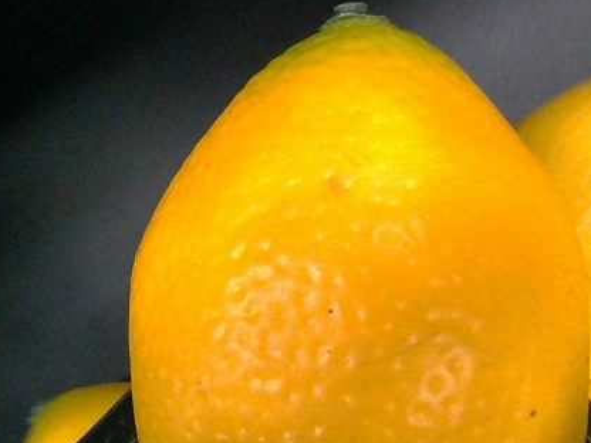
Of the spot at pixel (456, 50) and the spot at pixel (509, 234), the camera is closer to the spot at pixel (509, 234).
The spot at pixel (357, 300) lies at roughly 6.1 cm from the camera.
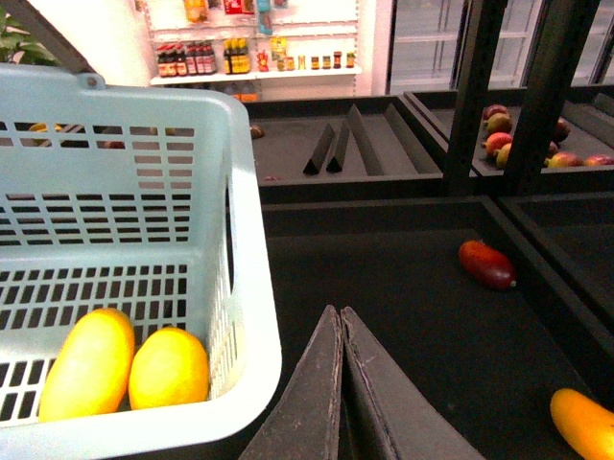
Of the spot at pixel (379, 111) and the spot at pixel (559, 416), the camera is closer to the spot at pixel (559, 416).
The spot at pixel (561, 363) lies at roughly 55.2 cm from the camera.
